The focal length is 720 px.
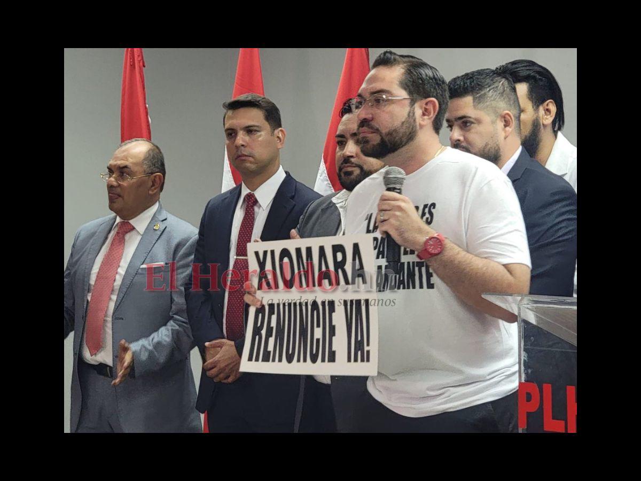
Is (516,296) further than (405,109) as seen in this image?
No

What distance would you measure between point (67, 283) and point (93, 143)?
0.83 metres

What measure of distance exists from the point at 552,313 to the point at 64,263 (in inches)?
111

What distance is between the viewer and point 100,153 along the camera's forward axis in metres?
4.26

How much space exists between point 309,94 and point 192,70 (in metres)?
0.79

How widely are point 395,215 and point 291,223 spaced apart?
2.14ft

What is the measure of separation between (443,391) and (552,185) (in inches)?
41.7

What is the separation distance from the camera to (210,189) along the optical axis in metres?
4.09

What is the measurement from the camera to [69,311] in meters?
4.21

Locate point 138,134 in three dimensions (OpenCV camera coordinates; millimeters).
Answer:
(-1065, -619, 4227)

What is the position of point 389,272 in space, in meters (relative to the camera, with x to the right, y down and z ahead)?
(0.33, 0.15, 3.44)

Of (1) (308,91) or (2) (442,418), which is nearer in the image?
(2) (442,418)

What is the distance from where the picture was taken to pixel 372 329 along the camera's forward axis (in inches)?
136

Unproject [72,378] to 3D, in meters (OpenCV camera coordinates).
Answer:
(-1.43, 0.79, 4.18)

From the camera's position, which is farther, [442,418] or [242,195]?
[242,195]

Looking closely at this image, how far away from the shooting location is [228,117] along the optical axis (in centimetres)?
400

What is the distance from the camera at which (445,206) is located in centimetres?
332

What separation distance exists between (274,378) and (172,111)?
1.67 meters

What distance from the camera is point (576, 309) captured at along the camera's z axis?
274 cm

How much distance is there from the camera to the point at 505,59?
344 centimetres

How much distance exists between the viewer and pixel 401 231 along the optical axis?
336cm
